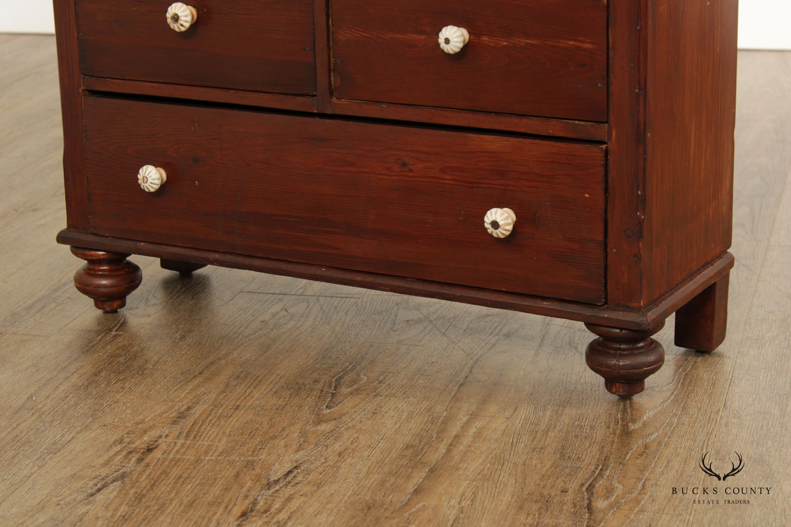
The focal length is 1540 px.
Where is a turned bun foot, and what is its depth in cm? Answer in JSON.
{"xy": [624, 358], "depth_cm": 195.7}
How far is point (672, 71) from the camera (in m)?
1.895
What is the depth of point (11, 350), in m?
2.191
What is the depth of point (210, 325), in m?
2.284
